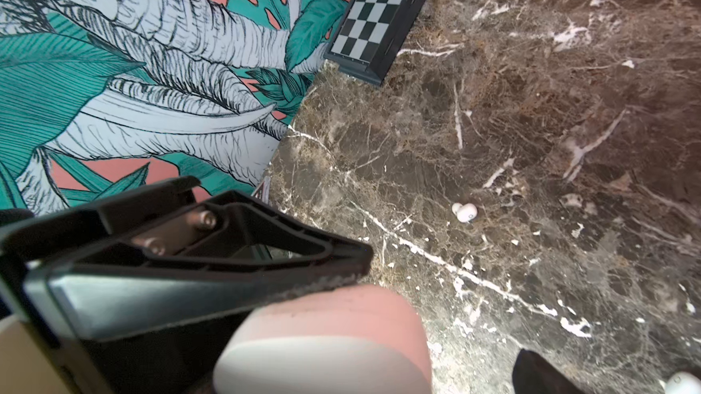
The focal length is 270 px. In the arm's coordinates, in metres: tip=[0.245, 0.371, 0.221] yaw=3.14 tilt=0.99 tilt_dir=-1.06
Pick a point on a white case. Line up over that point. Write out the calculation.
White case: pixel (324, 377)
Where the gripper would land: (377, 365)
Error right in the image ≈ 0.006 m (as if seen from straight overhead; perspective puts the point's pixel left of the landing spot)
Error up in the image ≈ 0.002 m
Image right, in the arm's axes = (cos(yaw), sin(yaw)) = (cos(3.14), sin(3.14)) = (-1.000, 0.002)
Image up, in the arm's axes = (-sin(yaw), cos(yaw)) = (-0.002, -1.000)
Move = error right × image right + error up × image up = 0.006 × (-1.000, 0.002) + 0.002 × (-0.002, -1.000) = (-0.006, -0.002) m
Target = tip + move = (0.245, 0.371) + (-0.006, -0.002) = (0.239, 0.369) m
Distance to move = √((-0.006)² + (-0.002)²) = 0.006 m
Lined up before moving (within 0.02 m)? 0.006 < 0.02, so yes
